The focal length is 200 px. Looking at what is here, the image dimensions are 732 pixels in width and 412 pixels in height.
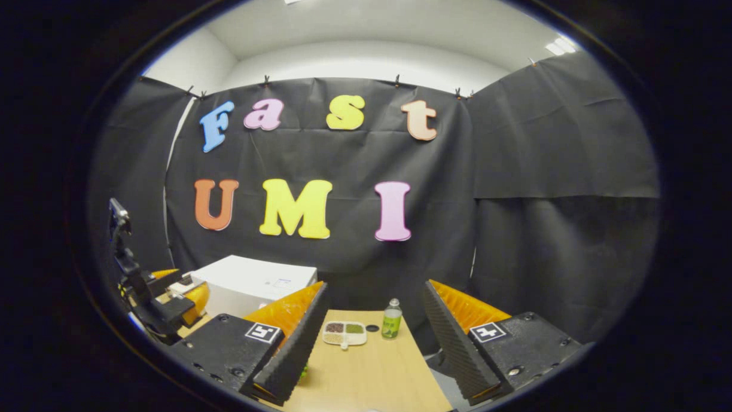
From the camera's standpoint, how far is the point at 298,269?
697 mm

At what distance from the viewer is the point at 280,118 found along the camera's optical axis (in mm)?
884

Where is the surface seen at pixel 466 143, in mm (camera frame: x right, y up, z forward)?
(559, 398, 910)

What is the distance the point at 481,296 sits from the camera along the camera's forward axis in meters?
0.739

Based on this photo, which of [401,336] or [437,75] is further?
[437,75]

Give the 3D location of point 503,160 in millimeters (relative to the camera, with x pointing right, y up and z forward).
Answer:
(632, 244, 695)

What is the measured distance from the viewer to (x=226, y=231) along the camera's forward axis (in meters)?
0.837

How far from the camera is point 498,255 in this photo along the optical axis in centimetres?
69.9

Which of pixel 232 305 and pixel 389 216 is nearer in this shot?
pixel 232 305

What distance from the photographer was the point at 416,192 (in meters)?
0.910

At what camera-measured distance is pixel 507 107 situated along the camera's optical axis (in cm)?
61.2

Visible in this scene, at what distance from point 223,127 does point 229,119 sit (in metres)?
0.062

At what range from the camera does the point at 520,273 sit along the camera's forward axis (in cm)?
54.8

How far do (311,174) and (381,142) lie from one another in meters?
0.403

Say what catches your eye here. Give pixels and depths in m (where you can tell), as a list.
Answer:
- green bottle (392, 320): 0.532 m
- divided dish (344, 333): 0.568 m
- microwave (249, 283): 0.495 m
- bench (368, 379)

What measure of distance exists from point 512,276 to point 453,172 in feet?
2.160

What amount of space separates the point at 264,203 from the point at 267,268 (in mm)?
379

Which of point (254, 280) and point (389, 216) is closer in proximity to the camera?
point (254, 280)
